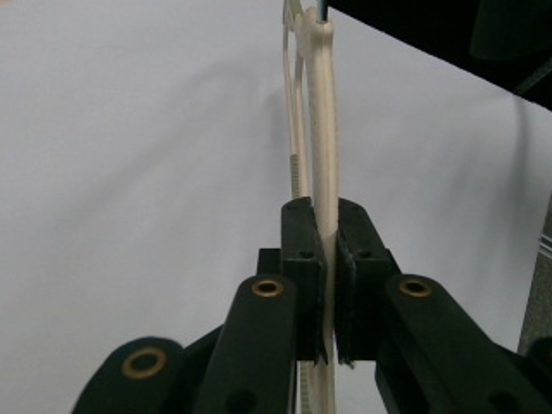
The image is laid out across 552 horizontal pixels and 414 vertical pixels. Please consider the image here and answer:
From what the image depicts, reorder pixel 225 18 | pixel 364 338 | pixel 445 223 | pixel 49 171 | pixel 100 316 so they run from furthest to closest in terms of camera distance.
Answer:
pixel 225 18 → pixel 445 223 → pixel 49 171 → pixel 100 316 → pixel 364 338

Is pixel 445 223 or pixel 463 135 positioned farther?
pixel 463 135

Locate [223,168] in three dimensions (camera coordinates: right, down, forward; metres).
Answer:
(-0.038, -0.028, 0.269)

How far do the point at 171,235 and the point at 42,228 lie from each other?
0.240 feet

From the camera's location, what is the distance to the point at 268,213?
252 millimetres

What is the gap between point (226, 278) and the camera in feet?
0.72

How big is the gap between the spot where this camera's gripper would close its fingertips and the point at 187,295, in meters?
0.12

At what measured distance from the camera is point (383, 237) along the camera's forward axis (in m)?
0.26

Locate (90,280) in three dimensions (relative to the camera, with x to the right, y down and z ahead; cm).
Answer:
(-10.1, 4.0, 20.5)

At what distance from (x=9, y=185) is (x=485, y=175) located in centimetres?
35.3

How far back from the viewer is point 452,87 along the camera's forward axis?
15.54 inches

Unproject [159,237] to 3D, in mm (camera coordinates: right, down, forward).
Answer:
(-70, 18, 227)

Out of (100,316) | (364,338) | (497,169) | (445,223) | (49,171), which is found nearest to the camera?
(364,338)

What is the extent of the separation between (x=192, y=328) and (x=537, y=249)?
0.832ft

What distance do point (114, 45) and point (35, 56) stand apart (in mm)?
63

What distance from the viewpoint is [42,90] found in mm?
286

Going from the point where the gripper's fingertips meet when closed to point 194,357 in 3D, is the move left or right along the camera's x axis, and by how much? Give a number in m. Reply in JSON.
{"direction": "left", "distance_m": 0.025}

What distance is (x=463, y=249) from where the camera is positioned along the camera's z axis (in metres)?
0.26

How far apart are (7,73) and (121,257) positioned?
194 mm

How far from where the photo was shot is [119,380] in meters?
0.05

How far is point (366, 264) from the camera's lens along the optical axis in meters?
0.08

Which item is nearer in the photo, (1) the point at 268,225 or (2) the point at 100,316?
(2) the point at 100,316

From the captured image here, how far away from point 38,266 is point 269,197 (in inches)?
5.61

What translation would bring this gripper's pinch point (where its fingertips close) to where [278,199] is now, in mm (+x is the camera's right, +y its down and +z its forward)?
(-9, -13, 148)

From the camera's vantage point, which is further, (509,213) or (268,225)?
(509,213)

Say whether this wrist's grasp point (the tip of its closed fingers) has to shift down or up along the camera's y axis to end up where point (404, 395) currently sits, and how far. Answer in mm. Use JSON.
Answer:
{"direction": "down", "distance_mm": 26}

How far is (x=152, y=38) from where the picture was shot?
352mm
